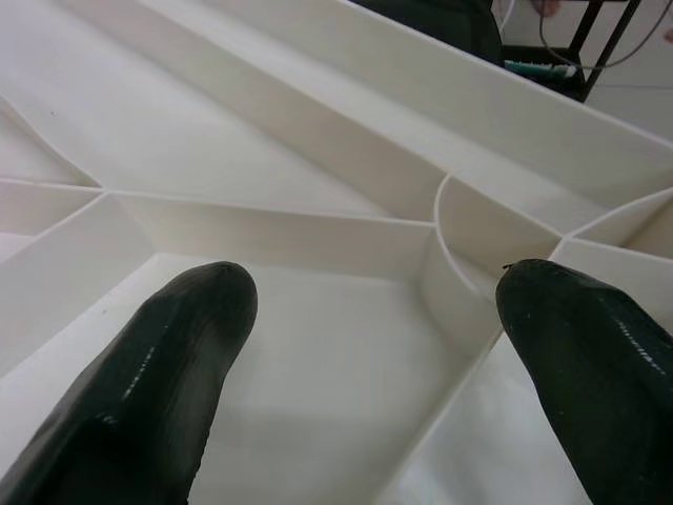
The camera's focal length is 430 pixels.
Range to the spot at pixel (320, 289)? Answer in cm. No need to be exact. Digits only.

13

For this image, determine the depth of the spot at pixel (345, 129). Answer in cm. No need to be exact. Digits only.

16

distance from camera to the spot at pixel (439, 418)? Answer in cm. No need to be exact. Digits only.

10

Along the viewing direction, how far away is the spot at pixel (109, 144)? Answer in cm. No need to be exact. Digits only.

17

